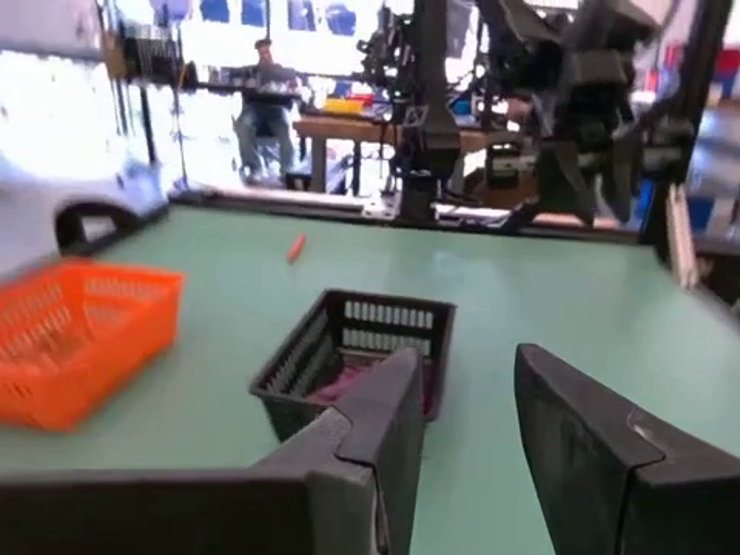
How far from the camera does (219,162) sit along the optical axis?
144.34 inches

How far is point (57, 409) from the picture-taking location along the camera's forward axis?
33.5cm

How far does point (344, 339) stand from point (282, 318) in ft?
0.277

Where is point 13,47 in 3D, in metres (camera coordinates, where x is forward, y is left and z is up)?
(3.733, 2.465, 1.602)

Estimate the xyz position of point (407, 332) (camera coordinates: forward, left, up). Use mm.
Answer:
(432, -33, -47)

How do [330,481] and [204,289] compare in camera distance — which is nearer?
[330,481]

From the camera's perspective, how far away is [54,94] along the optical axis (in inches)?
146.78

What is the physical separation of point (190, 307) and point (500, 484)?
34.6 cm

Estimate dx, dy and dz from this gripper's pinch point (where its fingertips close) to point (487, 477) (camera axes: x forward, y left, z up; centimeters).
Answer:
(20.4, -5.4, -10.8)

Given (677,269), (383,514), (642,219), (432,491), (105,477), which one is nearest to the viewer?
(105,477)

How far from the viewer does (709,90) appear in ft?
2.086

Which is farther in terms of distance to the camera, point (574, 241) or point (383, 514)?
point (574, 241)

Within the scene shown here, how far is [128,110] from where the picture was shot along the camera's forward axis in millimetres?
3651

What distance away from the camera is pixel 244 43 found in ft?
11.464

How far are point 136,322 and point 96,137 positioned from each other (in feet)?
12.962

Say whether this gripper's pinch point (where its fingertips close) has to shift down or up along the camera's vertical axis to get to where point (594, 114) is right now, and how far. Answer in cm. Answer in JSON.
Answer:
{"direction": "up", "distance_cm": 16.5}

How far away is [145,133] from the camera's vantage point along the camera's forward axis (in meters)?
3.641

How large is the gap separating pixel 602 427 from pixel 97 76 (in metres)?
4.327

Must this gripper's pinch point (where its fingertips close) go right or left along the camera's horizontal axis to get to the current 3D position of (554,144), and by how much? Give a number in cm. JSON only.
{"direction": "right", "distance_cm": 13.6}

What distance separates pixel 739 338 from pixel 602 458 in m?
0.573

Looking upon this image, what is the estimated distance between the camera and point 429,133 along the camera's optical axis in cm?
68.1

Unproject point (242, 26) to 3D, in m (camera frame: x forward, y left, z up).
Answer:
(3.468, 0.849, 1.690)

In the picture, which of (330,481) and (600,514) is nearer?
(330,481)

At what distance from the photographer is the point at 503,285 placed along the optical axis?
0.597 m

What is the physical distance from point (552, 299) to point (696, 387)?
187 mm

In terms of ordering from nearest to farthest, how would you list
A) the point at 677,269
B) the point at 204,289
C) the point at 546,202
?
1. the point at 546,202
2. the point at 204,289
3. the point at 677,269

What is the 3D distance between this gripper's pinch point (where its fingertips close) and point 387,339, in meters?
0.332
